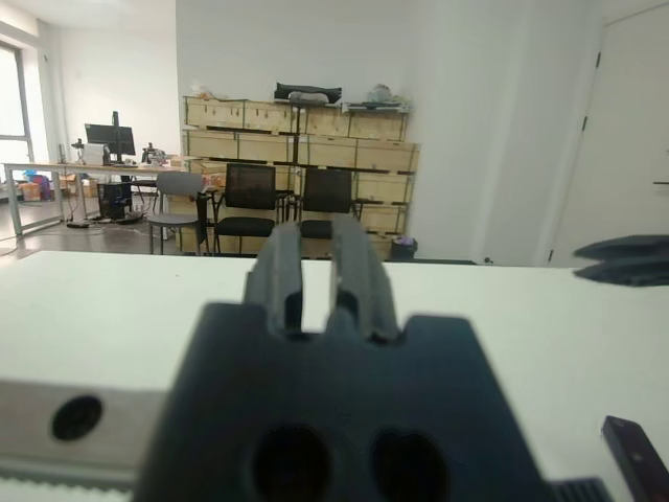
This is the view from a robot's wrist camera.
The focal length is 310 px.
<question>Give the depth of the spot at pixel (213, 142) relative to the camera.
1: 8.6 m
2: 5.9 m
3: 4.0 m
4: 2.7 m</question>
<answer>4: 2.7 m</answer>
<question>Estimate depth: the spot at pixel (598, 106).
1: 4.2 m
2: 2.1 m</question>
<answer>2: 2.1 m</answer>
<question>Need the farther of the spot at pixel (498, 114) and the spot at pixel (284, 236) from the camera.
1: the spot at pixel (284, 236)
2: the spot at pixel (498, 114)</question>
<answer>2: the spot at pixel (498, 114)</answer>
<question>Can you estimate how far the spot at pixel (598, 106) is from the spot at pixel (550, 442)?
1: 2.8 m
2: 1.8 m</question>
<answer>1: 2.8 m</answer>
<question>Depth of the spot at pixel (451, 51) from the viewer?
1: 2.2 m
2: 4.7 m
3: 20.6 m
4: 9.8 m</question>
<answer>1: 2.2 m</answer>
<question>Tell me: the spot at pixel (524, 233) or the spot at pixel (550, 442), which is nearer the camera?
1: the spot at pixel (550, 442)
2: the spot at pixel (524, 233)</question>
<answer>1: the spot at pixel (550, 442)</answer>
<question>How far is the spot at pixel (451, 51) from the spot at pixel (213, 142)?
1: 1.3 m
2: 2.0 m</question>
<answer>2: 2.0 m</answer>
